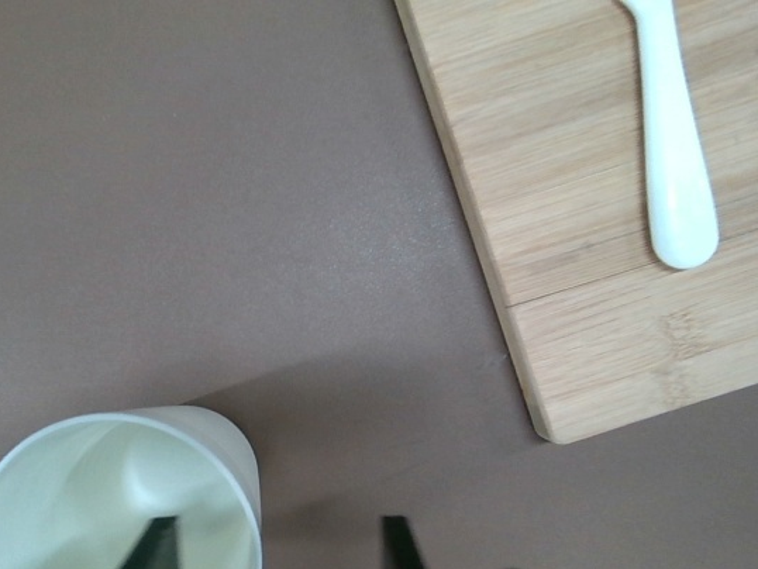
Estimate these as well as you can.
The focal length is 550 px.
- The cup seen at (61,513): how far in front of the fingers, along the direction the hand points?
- 9 millimetres
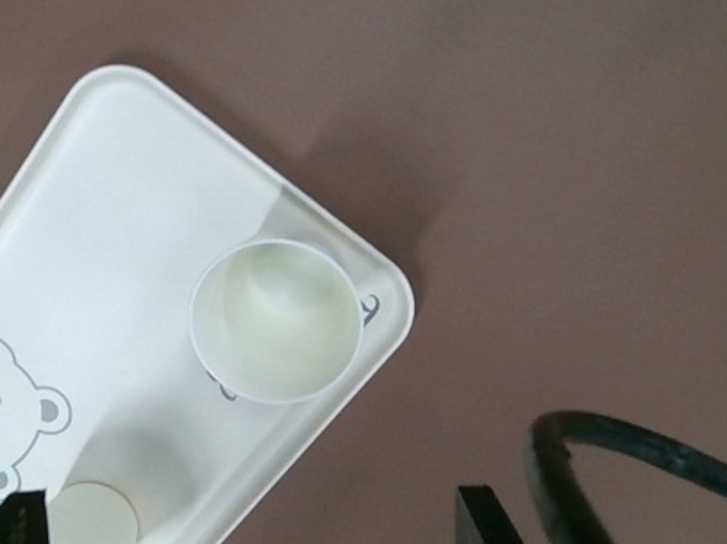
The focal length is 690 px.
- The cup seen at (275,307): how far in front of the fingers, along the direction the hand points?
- 225 millimetres
